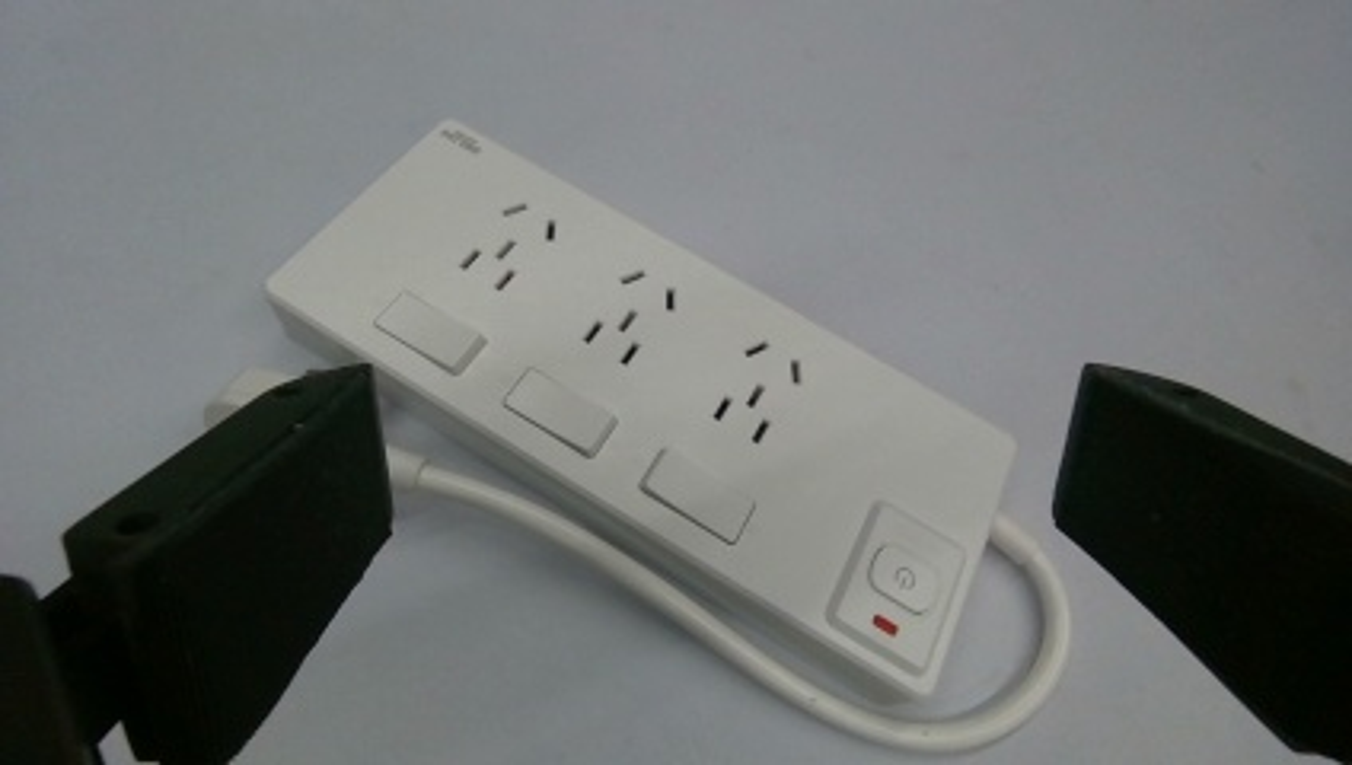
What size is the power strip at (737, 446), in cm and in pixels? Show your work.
Actual size ~ 21.2 cm
Edge pixels: (338, 214), (969, 582)
Size in the image = sqrt((969 - 338)**2 + (582 - 214)**2) = 730 px
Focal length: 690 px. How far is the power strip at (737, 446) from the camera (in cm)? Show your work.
Distance from the camera = focal length * actual size / size in the image = 690 * 21.2 / 730 = 20.0 cm
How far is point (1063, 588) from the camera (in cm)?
21.1
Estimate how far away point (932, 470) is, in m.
0.202
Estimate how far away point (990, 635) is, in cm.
20.7
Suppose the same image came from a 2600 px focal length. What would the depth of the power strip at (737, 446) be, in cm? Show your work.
Distance from the camera = focal length * actual size / size in the image = 2600 * 21.2 / 730 = 75.5 cm
